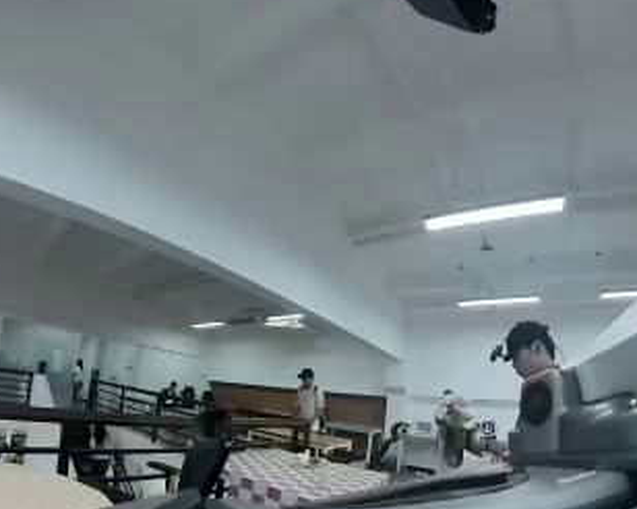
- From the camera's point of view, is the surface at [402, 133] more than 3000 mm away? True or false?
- True.
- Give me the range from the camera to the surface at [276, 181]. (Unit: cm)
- Roughly 376.4 cm.
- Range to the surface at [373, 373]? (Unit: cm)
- Around 690.4 cm.
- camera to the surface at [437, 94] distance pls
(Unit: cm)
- The camera is 314.9 cm from the surface at [437, 94].
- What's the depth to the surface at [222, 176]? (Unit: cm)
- The surface at [222, 176] sits about 294.2 cm away.
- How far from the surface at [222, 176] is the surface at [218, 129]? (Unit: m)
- About 0.587 m.
